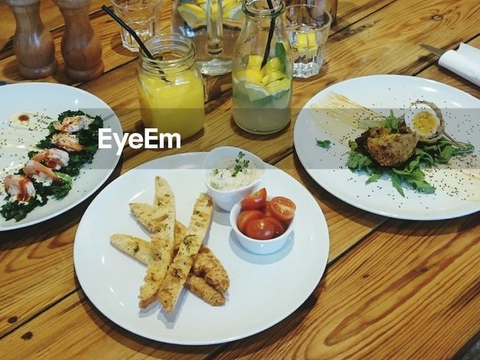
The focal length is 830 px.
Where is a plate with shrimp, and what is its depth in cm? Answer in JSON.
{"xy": [6, 157], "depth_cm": 96.8}
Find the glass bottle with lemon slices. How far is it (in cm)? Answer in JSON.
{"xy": [262, 69], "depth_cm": 95.3}
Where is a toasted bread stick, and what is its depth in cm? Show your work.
Position in the image: (159, 242)
Edge pixels: (149, 305), (167, 182)
Size in pixels = sqrt((167 - 149)^2 + (305 - 182)^2) = 124 px
Real size ≈ 12.6 cm
Depth = focal length * real size / size in pixels = 830 * 12.6 / 124 = 84.3 cm
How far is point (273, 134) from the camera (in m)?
0.99
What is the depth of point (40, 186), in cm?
91.3
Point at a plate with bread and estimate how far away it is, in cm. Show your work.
Position in the image: (194, 256)
Edge pixels: (72, 246), (325, 266)
Size in pixels = sqrt((325 - 72)^2 + (266 - 246)^2) = 254 px
Real size ≈ 25.3 cm
Depth = focal length * real size / size in pixels = 830 * 25.3 / 254 = 82.7 cm
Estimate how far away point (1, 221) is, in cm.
87.7
